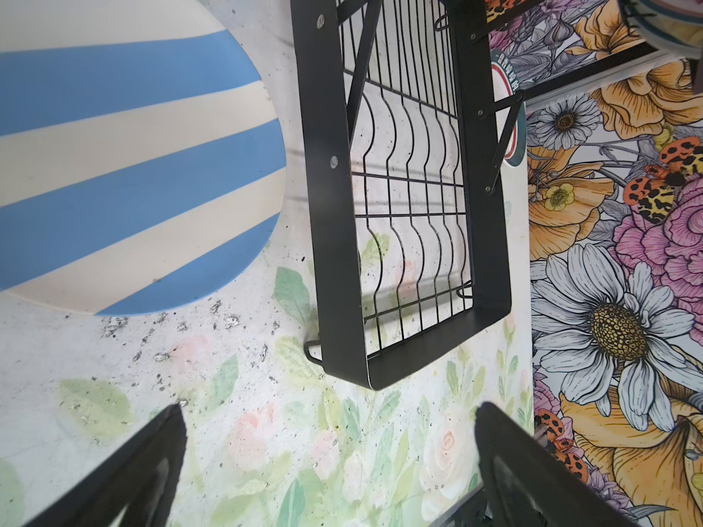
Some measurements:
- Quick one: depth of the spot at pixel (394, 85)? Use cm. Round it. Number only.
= 35
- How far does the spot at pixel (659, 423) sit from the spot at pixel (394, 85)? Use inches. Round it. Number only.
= 29
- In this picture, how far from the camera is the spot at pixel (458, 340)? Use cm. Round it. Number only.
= 30
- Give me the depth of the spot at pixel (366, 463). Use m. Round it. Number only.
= 0.31
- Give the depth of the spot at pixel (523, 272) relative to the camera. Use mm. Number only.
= 653
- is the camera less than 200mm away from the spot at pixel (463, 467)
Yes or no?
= no
